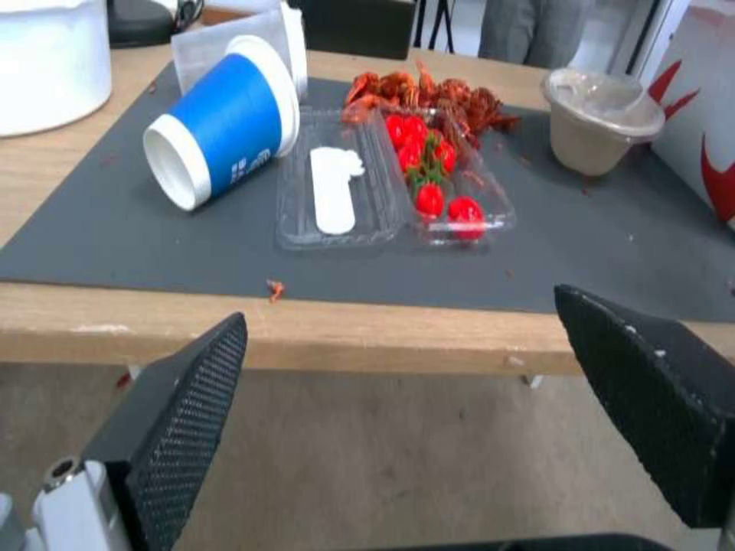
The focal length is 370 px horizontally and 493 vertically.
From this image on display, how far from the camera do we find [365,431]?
100.9 centimetres

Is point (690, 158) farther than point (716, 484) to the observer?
Yes

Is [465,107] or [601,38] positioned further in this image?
[601,38]

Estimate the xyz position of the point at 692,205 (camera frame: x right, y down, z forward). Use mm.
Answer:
(409, -73, 464)

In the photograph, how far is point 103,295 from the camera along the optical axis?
0.25 m

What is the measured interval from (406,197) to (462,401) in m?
0.93

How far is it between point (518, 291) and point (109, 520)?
0.980 ft

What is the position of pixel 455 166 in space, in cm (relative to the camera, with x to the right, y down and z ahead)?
(9.7, -9.5, 40.6)

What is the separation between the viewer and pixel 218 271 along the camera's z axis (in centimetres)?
27.8

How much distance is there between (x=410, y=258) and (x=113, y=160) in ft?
0.94

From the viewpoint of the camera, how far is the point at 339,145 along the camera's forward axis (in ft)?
1.38

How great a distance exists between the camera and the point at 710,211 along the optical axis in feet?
1.50

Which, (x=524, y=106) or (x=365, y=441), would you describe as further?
(x=365, y=441)

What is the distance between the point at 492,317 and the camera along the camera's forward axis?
284mm

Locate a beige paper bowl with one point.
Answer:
[602,122]

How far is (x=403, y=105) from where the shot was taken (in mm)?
462

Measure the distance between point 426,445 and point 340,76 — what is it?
2.464ft

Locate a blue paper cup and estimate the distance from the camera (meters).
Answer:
(222, 130), 0.304 meters

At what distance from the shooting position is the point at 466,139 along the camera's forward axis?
450 millimetres
